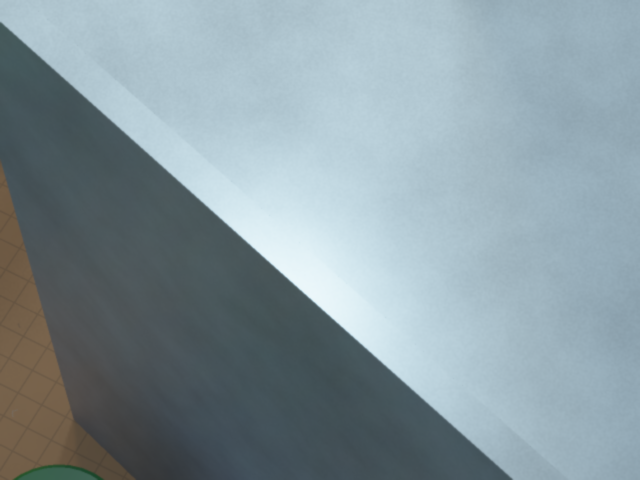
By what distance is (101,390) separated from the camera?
2.930 ft

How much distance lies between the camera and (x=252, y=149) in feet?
2.053

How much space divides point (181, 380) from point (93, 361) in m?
0.097

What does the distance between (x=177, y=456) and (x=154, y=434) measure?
14mm

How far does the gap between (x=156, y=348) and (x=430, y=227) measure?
0.190 m

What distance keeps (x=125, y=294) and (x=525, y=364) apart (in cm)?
20.6

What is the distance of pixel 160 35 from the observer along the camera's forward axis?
0.644 meters

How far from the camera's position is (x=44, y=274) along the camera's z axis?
82.7cm

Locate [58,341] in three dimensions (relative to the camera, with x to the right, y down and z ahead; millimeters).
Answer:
(-110, 43, 891)

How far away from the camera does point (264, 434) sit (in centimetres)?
74.3

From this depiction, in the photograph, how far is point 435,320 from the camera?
23.64 inches

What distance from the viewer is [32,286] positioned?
101.1 cm

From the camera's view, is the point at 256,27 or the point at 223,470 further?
the point at 223,470

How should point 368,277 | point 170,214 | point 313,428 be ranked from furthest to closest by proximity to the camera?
point 313,428
point 170,214
point 368,277

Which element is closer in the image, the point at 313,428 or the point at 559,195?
the point at 559,195

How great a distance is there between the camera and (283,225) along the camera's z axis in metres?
0.614

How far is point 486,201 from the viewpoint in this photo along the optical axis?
61.8cm

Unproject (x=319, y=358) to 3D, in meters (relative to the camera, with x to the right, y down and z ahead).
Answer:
(0.000, 0.036, 0.635)

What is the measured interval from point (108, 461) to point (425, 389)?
406 millimetres

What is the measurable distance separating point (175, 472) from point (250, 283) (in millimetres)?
274

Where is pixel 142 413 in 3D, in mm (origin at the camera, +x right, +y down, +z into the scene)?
(-73, 71, 864)

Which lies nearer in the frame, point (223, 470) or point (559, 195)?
point (559, 195)

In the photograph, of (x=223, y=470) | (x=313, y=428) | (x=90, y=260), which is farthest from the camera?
(x=223, y=470)
